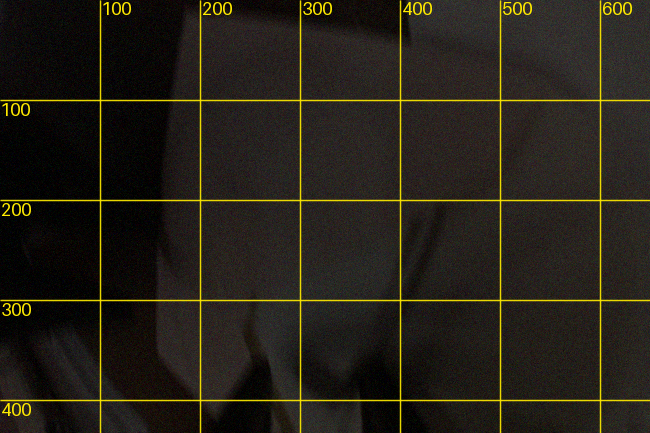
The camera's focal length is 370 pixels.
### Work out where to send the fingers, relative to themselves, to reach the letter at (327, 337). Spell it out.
zero centimetres right; one centimetre up; one centimetre forward

